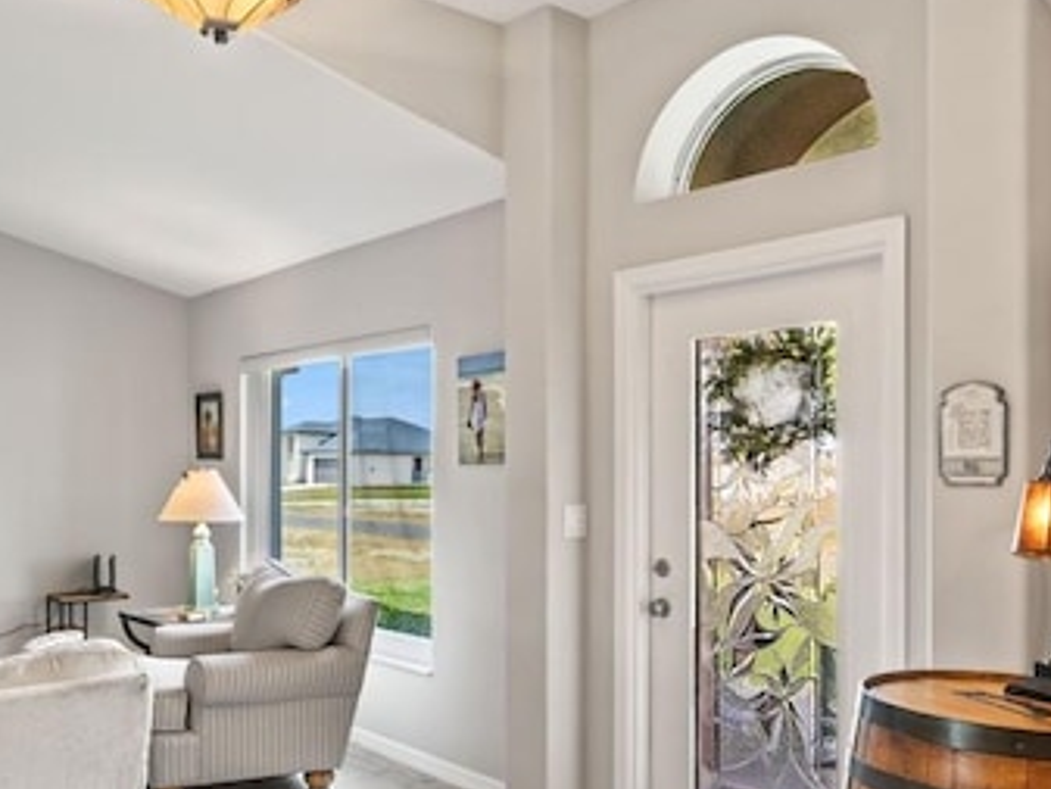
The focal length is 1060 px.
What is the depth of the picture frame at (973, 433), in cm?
248.8
